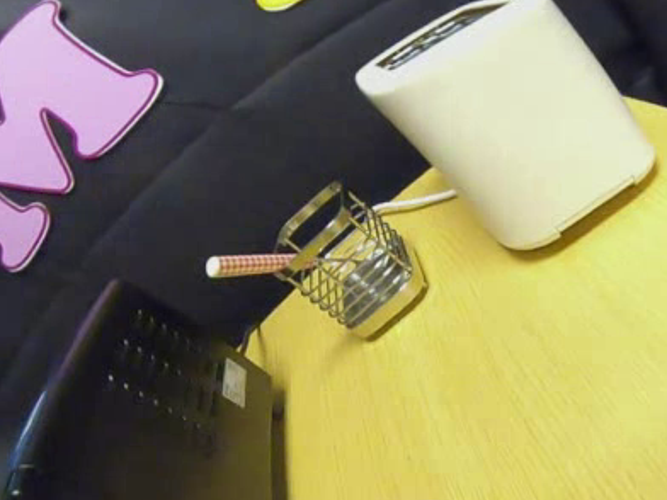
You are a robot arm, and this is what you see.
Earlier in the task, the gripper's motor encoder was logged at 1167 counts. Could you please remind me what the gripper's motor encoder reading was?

The gripper's motor encoder reading was 1167 counts.

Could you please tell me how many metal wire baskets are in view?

One basket.

What's the distance to the black toaster oven at pixel (x=145, y=478) from the camera position, in centimetres? A rough figure will do.

about 29 cm

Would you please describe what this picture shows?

The picture shows a light wooden table with a white toaster, a small metal wire basket holding a red and white patterned stick, and a black appliance, in front of a dark backdrop with pink cut-out decoration.

The white pop-up toaster at pixel (x=513, y=114): less than 38 cm from camera? Reply YES or NO.

YES

What's the as-the-crow-flies distance from the white pop-up toaster at pixel (x=513, y=114) to the striped stick at pixel (x=250, y=266), in centimetres? A rough figure will do.

about 20 cm

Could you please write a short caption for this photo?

A tilted view of a wire basket between two appliances on a wooden table.

